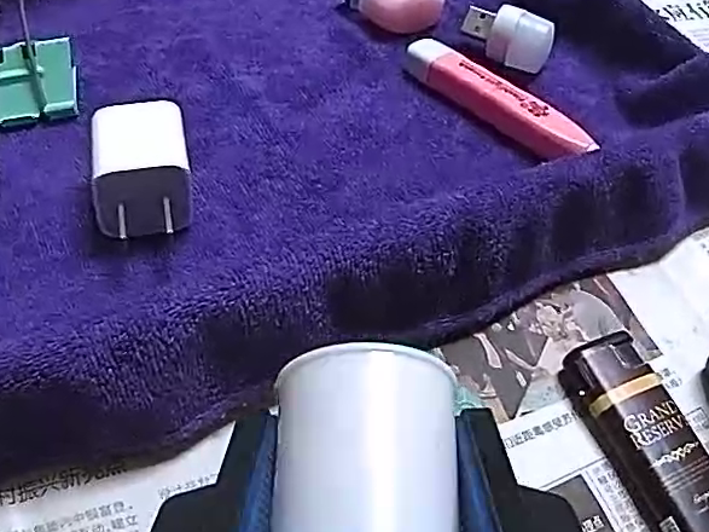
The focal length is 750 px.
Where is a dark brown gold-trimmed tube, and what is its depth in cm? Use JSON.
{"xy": [666, 470], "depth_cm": 16.6}
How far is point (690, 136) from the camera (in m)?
0.217
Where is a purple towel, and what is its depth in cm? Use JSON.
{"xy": [254, 200], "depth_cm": 21.9}
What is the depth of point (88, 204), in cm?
21.0
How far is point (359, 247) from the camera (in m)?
0.168
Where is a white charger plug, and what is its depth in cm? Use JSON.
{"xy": [135, 171], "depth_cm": 18.7}
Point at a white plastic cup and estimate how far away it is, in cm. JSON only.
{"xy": [365, 460], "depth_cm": 9.7}
